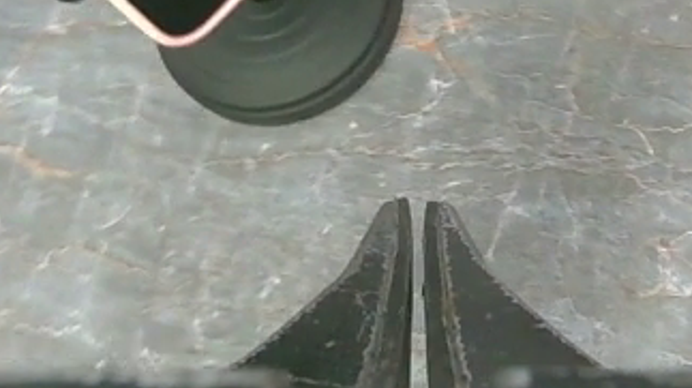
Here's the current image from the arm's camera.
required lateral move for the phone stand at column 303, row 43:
Left.
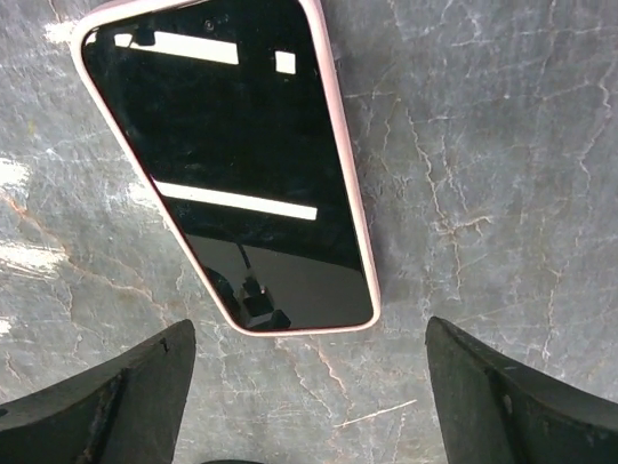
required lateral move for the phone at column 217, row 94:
Left.
